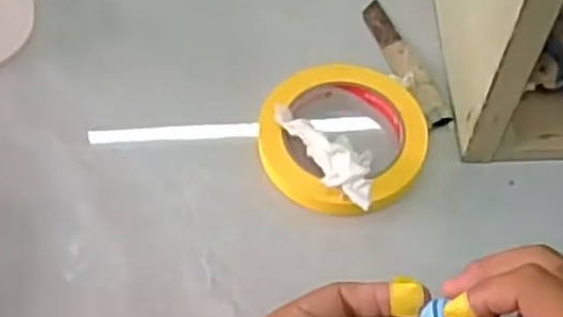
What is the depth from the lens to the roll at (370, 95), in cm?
50.9
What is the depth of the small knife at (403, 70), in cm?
54.9
